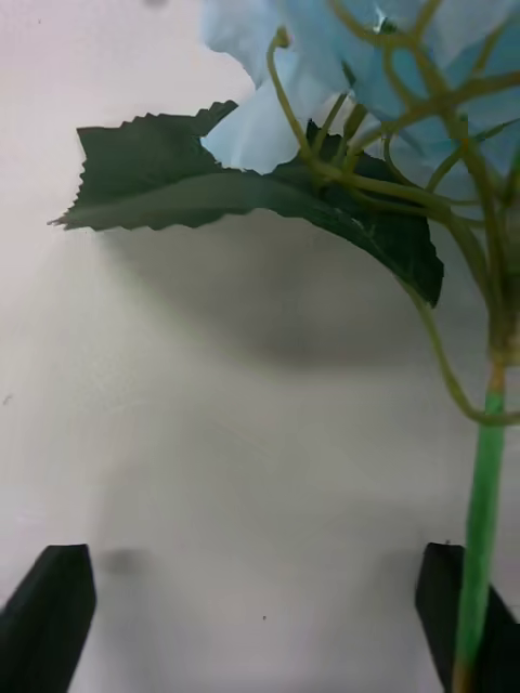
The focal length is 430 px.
Estimate, in the real 3D scene, the distance from the spot at pixel 73,616 to the spot at pixel 114,684. In millimetres, please. Reply in plain English. Answer: Looks like 29 millimeters.
Find the depth of the spot at pixel 77,212. In millimetres, please. Reply in plain English. Answer: Somewhere near 127 millimeters.
Which one is deeper in the image, the spot at pixel 73,616 or the spot at pixel 99,348? Reply in plain English. Answer: It's the spot at pixel 99,348.
Checking: how far is the spot at pixel 34,205 from the spot at pixel 225,456 (millimetres)? Reply in plain English. Answer: Around 97 millimeters, point to point.
Hey, which is nearer the camera, the spot at pixel 34,205 or the spot at pixel 114,684? Reply in plain English. Answer: It looks like the spot at pixel 114,684 is nearer.
How far is the spot at pixel 195,483 from where the picture was taken (millimetres)? Reply in plain English. Answer: About 115 millimeters from the camera.
Along the viewing direction, how far away is the spot at pixel 225,456 (millimetres)? Reply in plain English. Answer: Estimated at 115 millimeters.
